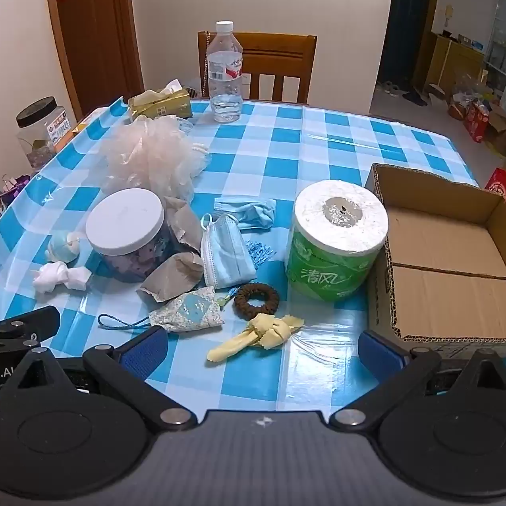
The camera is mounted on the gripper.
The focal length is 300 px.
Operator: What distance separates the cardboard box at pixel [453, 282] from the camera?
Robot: Its depth is about 33.4 centimeters.
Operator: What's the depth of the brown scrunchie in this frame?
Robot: I'd say 32.2 centimeters.
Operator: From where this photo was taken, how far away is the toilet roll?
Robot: The toilet roll sits about 26.6 centimeters away.
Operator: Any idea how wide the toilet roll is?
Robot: Roughly 8.8 centimeters.
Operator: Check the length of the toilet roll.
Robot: I'd say 13.1 centimeters.
